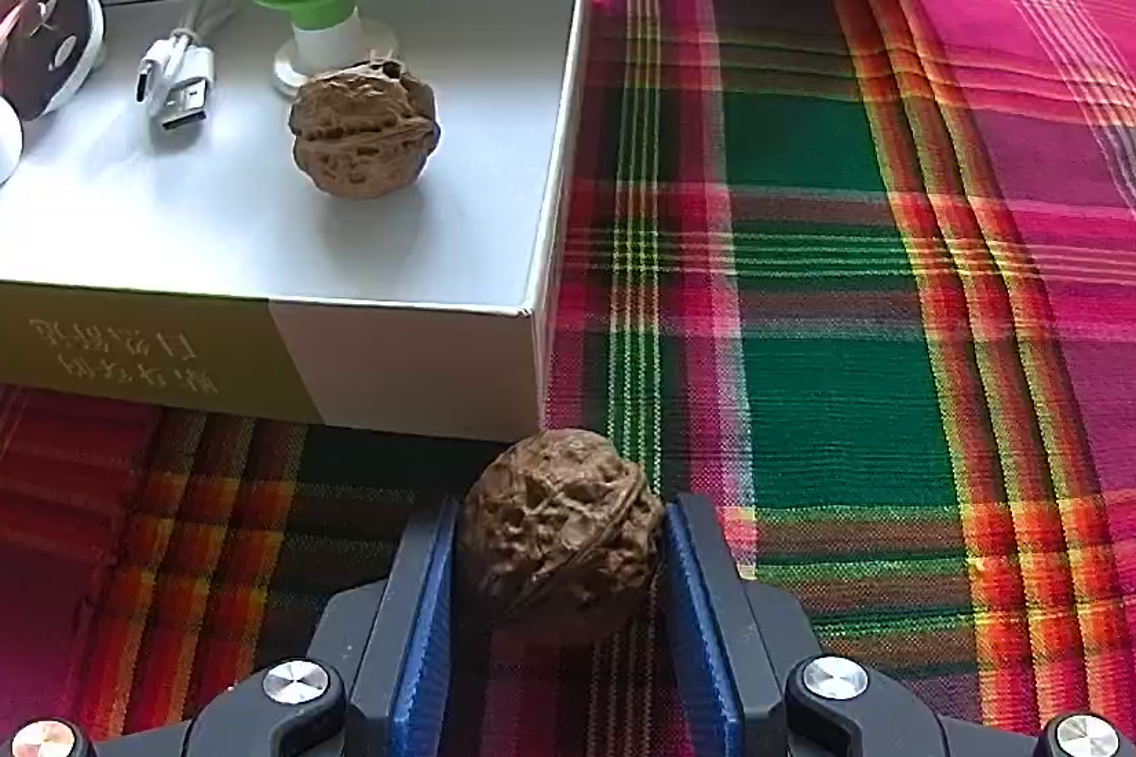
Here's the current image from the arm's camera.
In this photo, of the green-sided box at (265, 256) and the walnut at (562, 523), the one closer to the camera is the walnut.
